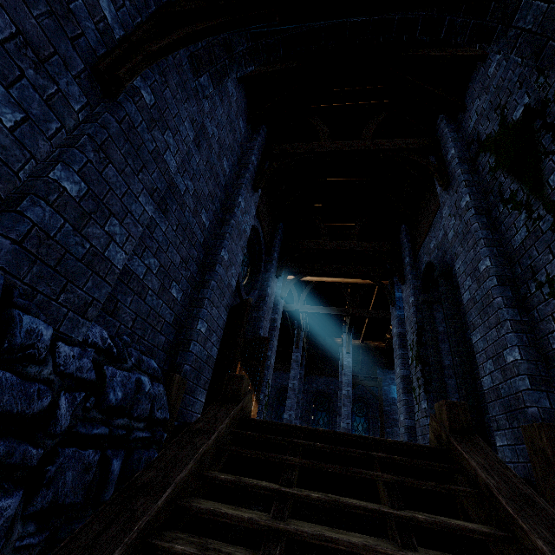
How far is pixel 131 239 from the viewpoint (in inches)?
112

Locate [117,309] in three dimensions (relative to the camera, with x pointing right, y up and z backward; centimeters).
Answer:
(-179, -35, -310)

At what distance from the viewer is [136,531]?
1.81 m

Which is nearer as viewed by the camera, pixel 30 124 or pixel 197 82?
pixel 30 124

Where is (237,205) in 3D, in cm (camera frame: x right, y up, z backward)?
(-86, 155, -595)

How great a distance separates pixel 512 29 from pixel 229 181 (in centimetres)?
491

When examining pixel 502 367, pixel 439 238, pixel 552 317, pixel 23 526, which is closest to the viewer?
pixel 23 526

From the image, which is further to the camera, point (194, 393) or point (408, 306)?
point (408, 306)

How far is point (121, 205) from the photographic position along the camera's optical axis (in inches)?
106

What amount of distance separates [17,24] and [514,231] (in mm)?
5865

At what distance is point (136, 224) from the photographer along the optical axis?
291cm

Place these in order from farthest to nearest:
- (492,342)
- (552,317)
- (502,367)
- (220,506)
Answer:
(492,342)
(502,367)
(552,317)
(220,506)

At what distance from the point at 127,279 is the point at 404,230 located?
30.4ft

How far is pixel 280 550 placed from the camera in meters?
2.03

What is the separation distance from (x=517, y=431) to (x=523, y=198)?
10.5ft

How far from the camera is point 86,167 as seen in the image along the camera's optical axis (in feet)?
7.54

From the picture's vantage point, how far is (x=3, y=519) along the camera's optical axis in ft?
5.03

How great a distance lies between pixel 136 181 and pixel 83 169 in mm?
628

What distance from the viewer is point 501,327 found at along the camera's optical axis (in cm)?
393

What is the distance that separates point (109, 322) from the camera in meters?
3.00

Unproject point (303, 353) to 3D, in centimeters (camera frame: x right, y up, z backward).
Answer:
(191, -567, -2073)

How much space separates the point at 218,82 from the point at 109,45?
2.14 m

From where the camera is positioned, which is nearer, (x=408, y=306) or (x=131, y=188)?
(x=131, y=188)
